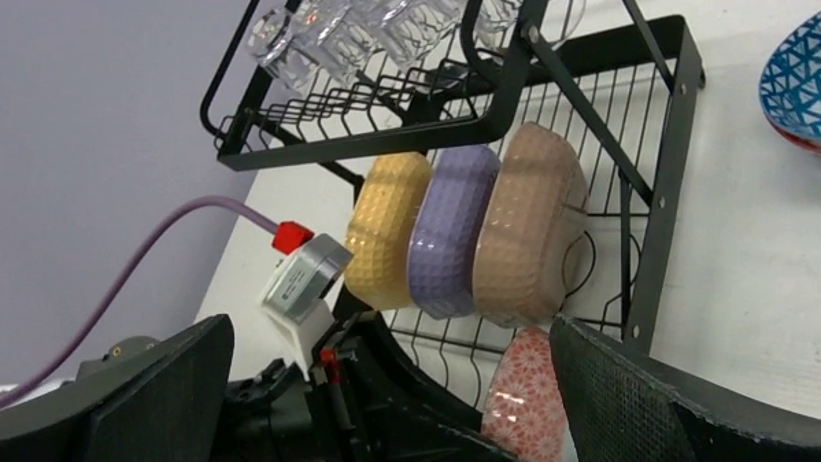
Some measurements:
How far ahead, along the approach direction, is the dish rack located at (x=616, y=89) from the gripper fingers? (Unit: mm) 330 mm ahead.
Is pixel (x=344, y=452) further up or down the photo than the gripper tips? Pixel (x=344, y=452) is further down in the photo.
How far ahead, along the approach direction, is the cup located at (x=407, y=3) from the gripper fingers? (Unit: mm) 206 mm ahead.
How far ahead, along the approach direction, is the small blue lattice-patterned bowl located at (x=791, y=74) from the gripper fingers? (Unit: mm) 227 mm ahead.
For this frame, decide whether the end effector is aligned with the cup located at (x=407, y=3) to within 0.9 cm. nope
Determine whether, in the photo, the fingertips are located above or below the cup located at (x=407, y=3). The fingertips appear below the cup located at (x=407, y=3) in the photo.
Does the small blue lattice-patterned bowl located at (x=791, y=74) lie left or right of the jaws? The answer is right.
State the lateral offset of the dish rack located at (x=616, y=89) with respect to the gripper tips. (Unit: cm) 20.3 cm to the right to line up with the dish rack located at (x=616, y=89).
